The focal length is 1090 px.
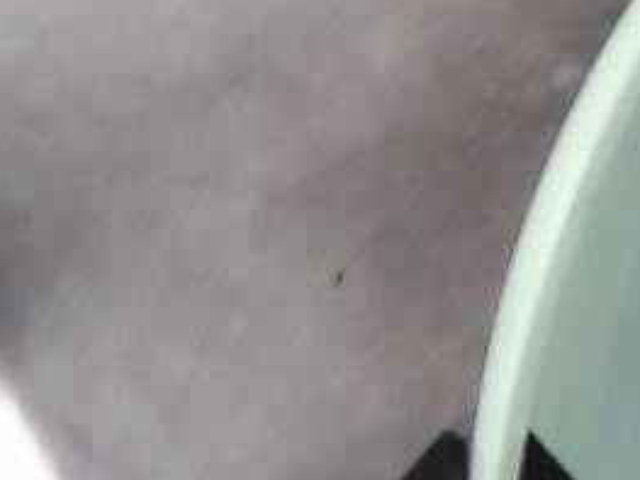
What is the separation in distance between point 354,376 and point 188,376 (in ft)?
0.256

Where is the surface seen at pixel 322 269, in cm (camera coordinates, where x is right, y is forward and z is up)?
(0.1, 49.3, -1.3)

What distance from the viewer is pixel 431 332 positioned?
46.3 cm

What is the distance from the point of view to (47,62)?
1.952 ft

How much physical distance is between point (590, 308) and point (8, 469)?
0.457 metres

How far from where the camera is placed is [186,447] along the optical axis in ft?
1.611

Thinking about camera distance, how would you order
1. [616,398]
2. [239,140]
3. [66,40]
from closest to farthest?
1. [616,398]
2. [239,140]
3. [66,40]

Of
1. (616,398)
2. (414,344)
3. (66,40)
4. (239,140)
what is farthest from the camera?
(66,40)

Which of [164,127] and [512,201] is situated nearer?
[512,201]

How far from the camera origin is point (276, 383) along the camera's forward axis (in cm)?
48.4

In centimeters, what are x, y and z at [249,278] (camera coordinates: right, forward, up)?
(-3.1, 50.6, -1.7)

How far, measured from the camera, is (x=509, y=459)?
0.304 feet

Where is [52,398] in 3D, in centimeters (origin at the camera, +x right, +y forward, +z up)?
(-11.9, 52.6, -7.1)

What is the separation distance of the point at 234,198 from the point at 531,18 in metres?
0.162

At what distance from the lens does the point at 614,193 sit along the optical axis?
99 millimetres

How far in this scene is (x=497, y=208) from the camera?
1.541 feet

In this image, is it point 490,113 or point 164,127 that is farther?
point 164,127

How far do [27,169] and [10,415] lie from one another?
12.4 centimetres

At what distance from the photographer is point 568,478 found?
0.347ft

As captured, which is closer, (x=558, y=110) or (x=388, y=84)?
(x=558, y=110)

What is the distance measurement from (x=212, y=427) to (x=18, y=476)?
0.311ft

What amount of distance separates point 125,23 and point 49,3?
0.165ft

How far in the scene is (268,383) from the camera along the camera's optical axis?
485 millimetres
